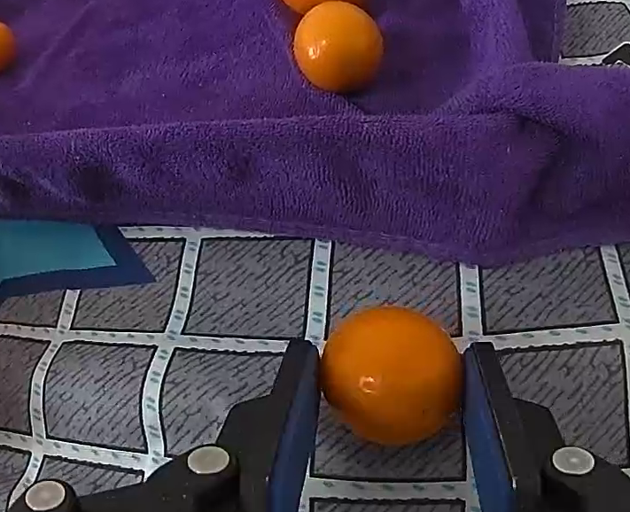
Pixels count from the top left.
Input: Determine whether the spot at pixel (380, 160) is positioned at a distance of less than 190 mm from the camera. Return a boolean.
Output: True
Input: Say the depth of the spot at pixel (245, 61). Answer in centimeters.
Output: 21.3 cm.
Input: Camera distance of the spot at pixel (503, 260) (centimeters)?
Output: 14.7 cm.
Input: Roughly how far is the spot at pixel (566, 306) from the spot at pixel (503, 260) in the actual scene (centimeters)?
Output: 2.2 cm.
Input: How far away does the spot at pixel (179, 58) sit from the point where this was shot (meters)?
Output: 0.223 m.
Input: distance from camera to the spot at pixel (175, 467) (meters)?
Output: 0.079 m.
